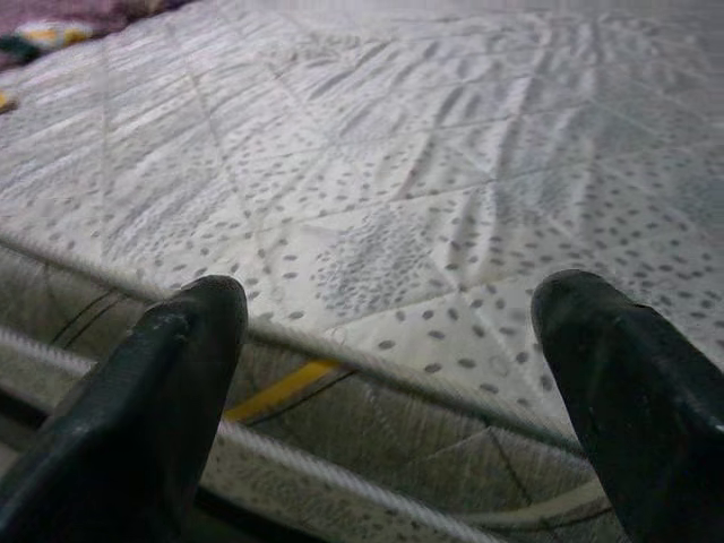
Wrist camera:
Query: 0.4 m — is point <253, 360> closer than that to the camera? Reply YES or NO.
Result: YES
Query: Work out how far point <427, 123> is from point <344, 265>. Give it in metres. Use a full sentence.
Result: Taking depth into account, point <427, 123> and point <344, 265> are 0.225 m apart.
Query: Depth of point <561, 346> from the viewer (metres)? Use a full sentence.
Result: The photo places point <561, 346> at a depth of 0.088 m.
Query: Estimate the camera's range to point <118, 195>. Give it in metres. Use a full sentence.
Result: By my estimate, point <118, 195> is 0.354 m from the camera.
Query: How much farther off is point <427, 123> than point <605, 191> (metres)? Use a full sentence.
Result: Compared with point <605, 191>, point <427, 123> is farther from the lens by 0.092 m.
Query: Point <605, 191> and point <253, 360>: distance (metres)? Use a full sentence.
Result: Point <605, 191> and point <253, 360> are 0.290 m apart.
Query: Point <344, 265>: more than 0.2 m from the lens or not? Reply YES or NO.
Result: YES
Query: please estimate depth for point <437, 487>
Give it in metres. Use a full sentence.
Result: The z-distance from the camera to point <437, 487> is 0.232 m.
